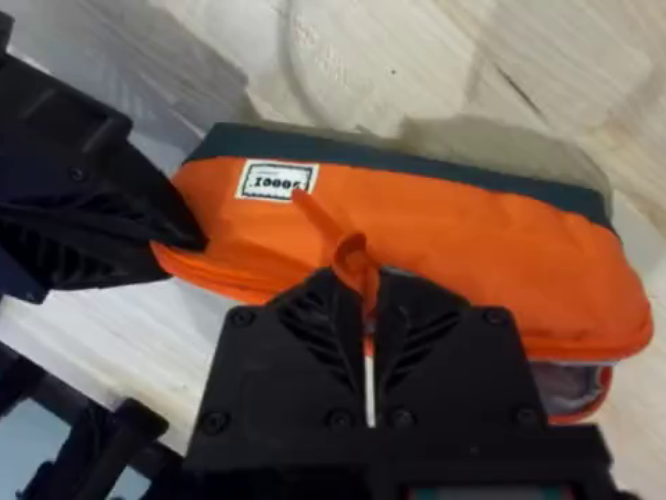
Input: camera to the point at [512, 346] distance pls
Measure in cm.
Output: It's about 15.3 centimetres away.
Input: Is the point at [215, 343] set back farther from the camera than the point at [264, 300]? Return a boolean.
Output: True
Input: Find out if the point at [446, 390] is farther than 24 centimetres from the camera
Return a boolean.
Output: False
Input: Work out how far the point at [512, 346] is from the point at [264, 300]. Measure in cm.
Output: The distance is about 10.0 centimetres.
Input: Of the point at [15, 174] and the point at [479, 172], which lies nearer to the camera?
Output: The point at [15, 174], it seems.
Input: At what distance from the camera does the point at [369, 82] appear (cm)?
Output: Maybe 24.2 centimetres.
Input: Determine the distance from the point at [446, 390] to the point at [369, 82]. Measure in cm.
Output: Estimated: 15.8 centimetres.
